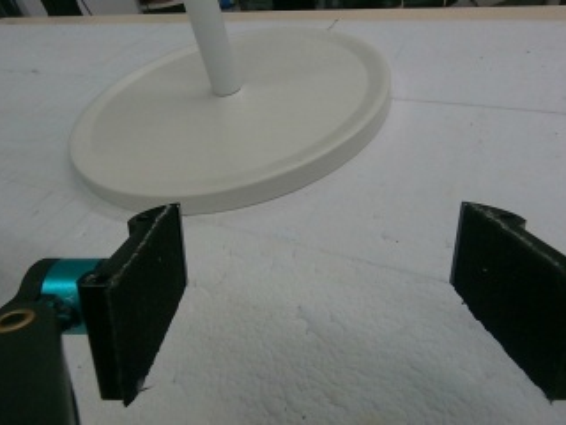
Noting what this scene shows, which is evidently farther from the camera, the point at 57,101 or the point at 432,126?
the point at 57,101

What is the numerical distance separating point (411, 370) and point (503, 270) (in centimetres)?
5.2

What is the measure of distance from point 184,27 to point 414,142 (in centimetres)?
31.0

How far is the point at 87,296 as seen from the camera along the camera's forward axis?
0.064 meters

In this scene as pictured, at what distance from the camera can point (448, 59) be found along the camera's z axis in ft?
0.847

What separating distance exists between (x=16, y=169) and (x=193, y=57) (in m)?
0.151

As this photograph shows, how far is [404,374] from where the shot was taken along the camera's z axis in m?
0.117

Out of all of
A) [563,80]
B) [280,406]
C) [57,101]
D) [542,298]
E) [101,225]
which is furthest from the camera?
[57,101]

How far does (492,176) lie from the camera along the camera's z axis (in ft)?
0.565

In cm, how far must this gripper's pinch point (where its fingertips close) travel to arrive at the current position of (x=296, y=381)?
4.8

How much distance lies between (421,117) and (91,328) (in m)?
0.199

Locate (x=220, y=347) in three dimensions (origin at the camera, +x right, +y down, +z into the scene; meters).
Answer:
(-0.022, 0.047, 0.133)

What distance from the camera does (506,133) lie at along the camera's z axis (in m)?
0.192

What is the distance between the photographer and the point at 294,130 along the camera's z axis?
0.667 feet

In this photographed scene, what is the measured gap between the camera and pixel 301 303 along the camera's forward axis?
141 millimetres

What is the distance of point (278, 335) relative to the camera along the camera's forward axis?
134 mm

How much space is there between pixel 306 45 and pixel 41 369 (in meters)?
0.279

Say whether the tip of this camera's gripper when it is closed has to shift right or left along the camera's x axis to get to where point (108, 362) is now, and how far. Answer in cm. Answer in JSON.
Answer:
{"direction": "left", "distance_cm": 3.8}

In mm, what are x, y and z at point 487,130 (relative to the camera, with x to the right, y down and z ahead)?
(104, -42, 197)

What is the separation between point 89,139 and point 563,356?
0.815 feet

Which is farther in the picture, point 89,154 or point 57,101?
point 57,101

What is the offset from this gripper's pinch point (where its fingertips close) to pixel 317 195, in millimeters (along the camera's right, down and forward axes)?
(9, -14, 69)

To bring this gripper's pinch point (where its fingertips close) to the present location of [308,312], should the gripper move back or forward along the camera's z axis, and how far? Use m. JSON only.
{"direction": "forward", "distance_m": 0.026}

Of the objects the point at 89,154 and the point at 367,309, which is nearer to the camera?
the point at 367,309

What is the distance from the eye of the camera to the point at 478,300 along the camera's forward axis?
90mm

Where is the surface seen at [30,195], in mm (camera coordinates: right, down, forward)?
(-147, -10, 222)

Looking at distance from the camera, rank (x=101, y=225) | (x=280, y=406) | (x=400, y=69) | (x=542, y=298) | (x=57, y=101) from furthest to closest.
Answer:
(x=57, y=101)
(x=400, y=69)
(x=101, y=225)
(x=280, y=406)
(x=542, y=298)
